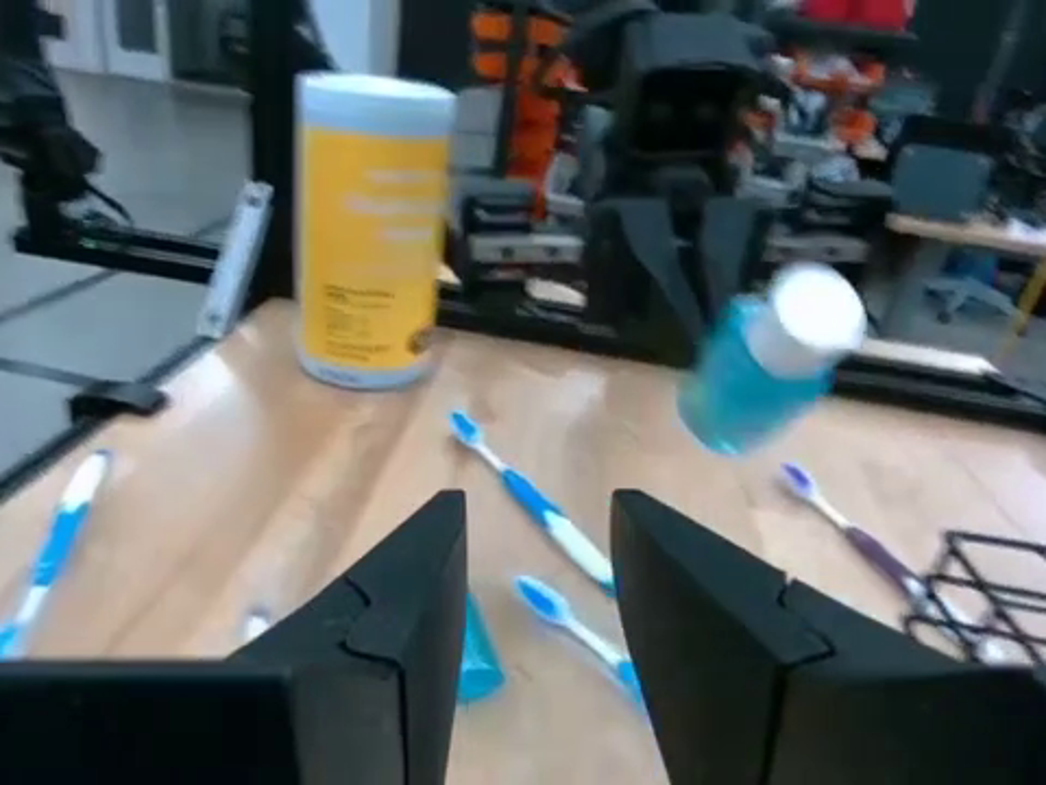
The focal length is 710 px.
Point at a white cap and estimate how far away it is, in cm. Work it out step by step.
Pixel: (807, 328)
Edge pixels: (762, 365), (845, 282)
Apparent span = sqrt((845 - 762)^2 + (365 - 282)^2) = 117 px
Real span: about 2.8 cm
Depth = focal length * real span / apparent span = 710 * 2.8 / 117 = 17.0 cm
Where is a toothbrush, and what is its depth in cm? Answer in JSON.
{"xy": [561, 530], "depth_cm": 40.0}
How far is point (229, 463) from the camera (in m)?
0.435
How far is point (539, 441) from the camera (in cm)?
50.1
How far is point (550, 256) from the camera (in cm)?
30.6
